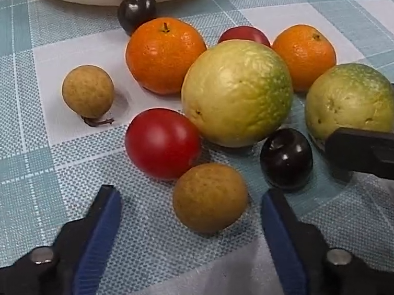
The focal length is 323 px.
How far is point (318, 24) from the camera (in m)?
0.285
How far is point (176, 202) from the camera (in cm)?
13.5
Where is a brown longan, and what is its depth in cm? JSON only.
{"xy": [210, 196], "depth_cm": 12.7}
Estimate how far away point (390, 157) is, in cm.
10.0
